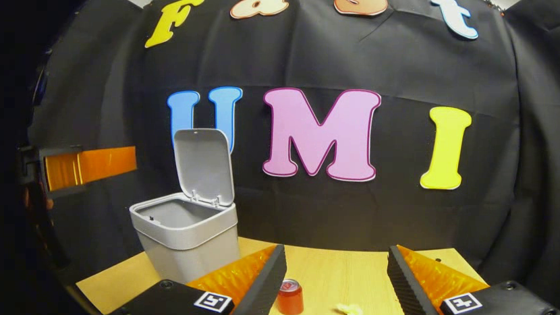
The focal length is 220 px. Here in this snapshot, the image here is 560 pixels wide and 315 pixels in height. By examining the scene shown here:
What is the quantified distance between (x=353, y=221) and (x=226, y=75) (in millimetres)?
701

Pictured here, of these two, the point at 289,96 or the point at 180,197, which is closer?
the point at 180,197

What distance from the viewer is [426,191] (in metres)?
0.55

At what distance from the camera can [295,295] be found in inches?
14.29

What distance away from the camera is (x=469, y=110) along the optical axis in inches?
18.88

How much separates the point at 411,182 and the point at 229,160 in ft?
1.71

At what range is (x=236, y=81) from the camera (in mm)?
667

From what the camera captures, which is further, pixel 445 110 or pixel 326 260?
pixel 326 260

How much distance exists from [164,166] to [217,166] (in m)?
0.42

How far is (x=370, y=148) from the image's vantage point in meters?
0.57

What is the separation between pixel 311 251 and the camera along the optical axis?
696 millimetres

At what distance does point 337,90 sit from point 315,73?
0.299 feet

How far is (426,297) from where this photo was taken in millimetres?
59

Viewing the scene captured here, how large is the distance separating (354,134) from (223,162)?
0.37m

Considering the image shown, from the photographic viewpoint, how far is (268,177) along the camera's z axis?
674 millimetres

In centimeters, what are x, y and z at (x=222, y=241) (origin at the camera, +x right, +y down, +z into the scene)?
(-13.1, 19.8, 41.5)

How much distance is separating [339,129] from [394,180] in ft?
0.79

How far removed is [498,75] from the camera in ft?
1.38

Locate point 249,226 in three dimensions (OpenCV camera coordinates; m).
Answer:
(-0.122, 0.285, 0.760)

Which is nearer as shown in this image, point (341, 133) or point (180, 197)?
point (180, 197)

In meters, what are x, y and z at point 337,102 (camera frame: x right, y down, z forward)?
(0.158, -0.183, 0.584)
